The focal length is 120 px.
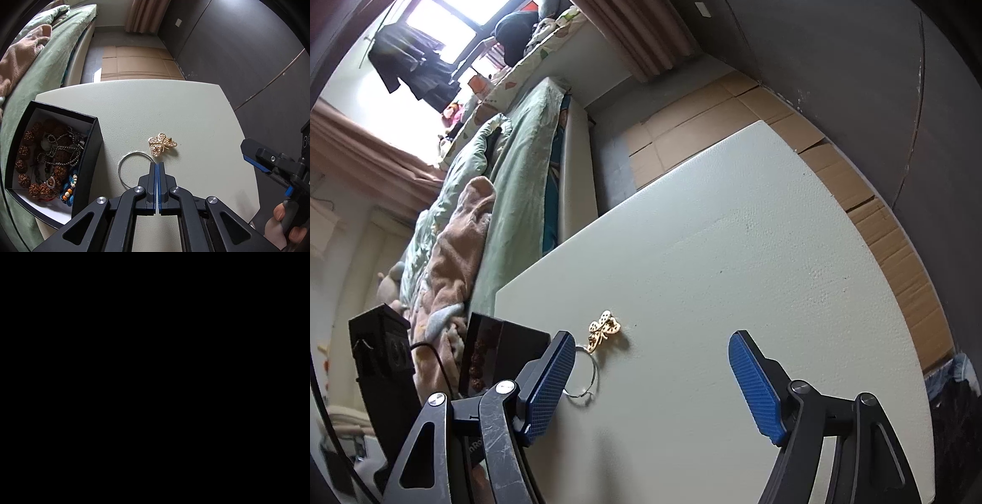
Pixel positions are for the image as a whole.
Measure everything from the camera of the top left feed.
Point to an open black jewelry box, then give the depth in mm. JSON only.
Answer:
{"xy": [91, 155], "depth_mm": 106}

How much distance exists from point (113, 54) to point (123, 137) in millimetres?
1036

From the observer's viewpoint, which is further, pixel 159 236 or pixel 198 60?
pixel 198 60

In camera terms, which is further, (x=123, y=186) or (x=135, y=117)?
(x=135, y=117)

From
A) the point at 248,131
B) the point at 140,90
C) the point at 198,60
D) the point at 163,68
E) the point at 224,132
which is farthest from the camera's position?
the point at 163,68

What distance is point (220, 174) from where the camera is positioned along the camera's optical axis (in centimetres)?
18.3

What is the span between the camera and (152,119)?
18.4 cm

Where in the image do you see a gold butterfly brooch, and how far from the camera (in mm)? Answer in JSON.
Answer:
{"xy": [162, 144], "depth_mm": 167}

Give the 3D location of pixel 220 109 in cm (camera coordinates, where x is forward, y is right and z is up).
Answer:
(24.1, 14.8, 5.8)

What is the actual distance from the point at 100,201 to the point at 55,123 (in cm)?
11.5

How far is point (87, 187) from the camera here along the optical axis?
0.354ft

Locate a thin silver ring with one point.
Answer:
(124, 163)

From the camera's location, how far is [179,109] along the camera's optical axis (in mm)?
206

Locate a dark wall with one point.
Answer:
[242,48]

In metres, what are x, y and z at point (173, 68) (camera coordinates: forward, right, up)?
(0.958, 0.163, 0.604)

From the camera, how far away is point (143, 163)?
15.5 cm

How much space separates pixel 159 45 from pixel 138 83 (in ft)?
4.157

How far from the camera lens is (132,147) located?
159 millimetres

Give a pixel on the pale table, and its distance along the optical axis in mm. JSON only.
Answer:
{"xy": [174, 108], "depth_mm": 204}

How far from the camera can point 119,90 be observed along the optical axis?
186 mm

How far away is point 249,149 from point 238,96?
1.999 ft

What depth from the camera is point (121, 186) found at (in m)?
0.136
